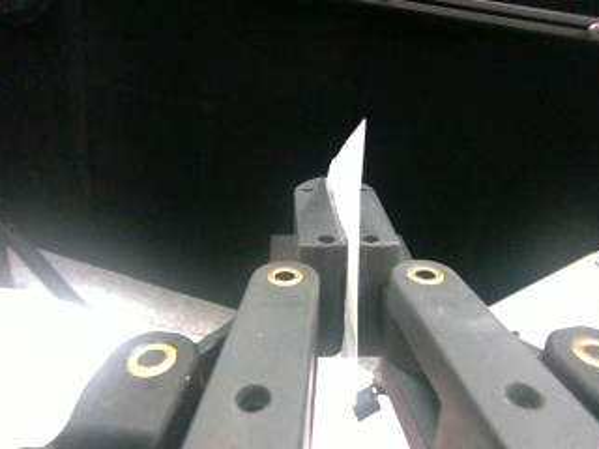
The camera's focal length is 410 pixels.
From where this photo was taken, how far away is the spot at (148, 232) (cm)? No need to be exact. Format: JSON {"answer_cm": 123}
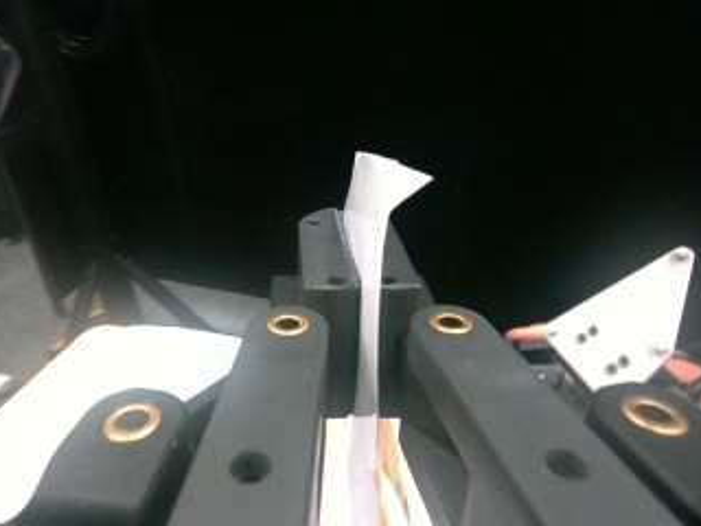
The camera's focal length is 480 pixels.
From where this photo was taken, how far away is the spot at (42, 222) (cm)? No need to be exact. Format: JSON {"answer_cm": 125}
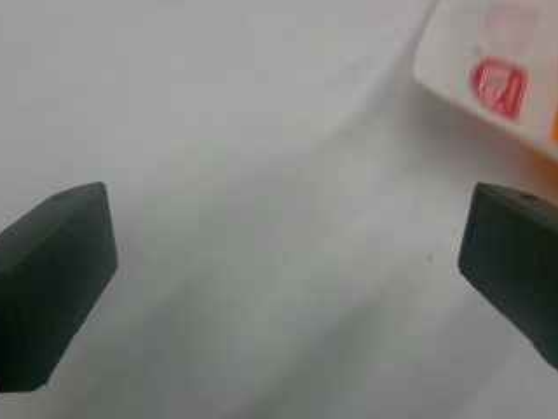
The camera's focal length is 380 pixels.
From where this photo was taken, how far away is the spot at (156, 170) (cm)? No need to be exact. Format: JSON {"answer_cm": 14}
